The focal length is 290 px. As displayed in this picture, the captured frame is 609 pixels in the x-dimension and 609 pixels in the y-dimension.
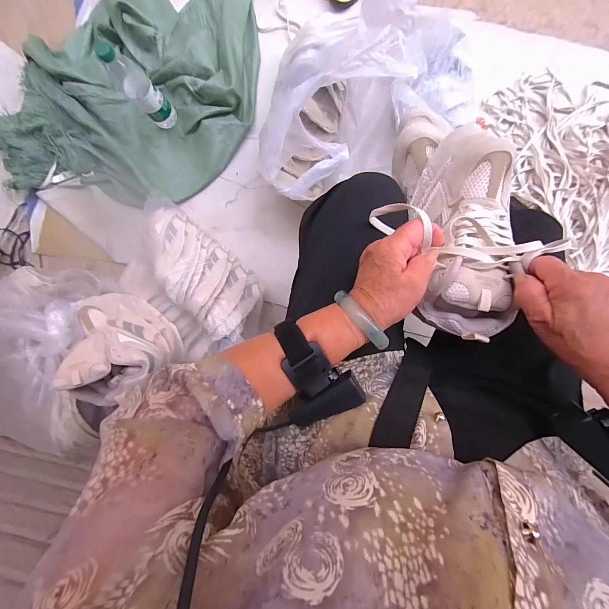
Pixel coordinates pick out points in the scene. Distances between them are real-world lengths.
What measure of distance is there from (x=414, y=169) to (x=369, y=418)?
0.310 m

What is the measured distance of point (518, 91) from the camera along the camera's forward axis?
0.720 m

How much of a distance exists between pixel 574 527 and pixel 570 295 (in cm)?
16.5

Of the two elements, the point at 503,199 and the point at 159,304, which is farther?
the point at 159,304

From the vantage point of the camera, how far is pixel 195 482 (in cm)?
19.3

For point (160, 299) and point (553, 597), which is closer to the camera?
point (553, 597)

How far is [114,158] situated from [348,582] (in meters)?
0.970

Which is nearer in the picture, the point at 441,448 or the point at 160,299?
the point at 441,448

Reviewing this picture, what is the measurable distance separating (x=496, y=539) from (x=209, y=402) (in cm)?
18.6

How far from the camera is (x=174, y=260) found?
63.0 cm

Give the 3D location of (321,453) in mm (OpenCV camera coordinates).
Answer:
(15, 134, 262)

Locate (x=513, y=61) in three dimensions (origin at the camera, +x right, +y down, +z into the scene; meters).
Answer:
(0.509, -0.593, 0.708)

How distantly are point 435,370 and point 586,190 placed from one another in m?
0.685

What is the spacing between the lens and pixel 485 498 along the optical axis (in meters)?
0.171

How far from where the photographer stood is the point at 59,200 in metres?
0.824

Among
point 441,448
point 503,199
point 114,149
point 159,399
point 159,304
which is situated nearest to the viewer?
point 159,399

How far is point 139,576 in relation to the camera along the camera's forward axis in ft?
0.432

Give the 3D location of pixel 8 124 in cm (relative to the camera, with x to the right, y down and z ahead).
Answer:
(-77.0, -46.8, 75.9)

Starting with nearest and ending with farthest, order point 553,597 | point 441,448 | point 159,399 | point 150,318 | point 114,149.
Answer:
point 553,597, point 159,399, point 441,448, point 150,318, point 114,149

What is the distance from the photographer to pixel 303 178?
21.60 inches

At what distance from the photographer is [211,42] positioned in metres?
0.720

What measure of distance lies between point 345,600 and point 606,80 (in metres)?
1.155

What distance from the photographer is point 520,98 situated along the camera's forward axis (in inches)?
28.28
